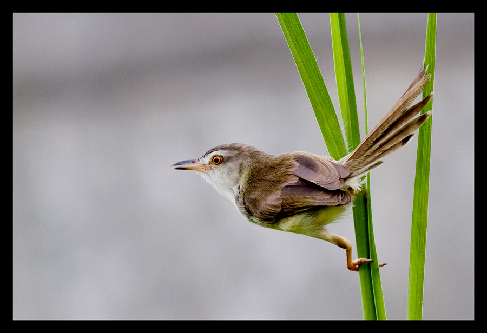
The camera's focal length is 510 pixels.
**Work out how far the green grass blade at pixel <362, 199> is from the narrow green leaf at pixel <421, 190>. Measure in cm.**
2.5 cm

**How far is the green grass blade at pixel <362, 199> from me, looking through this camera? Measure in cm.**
22.9 cm

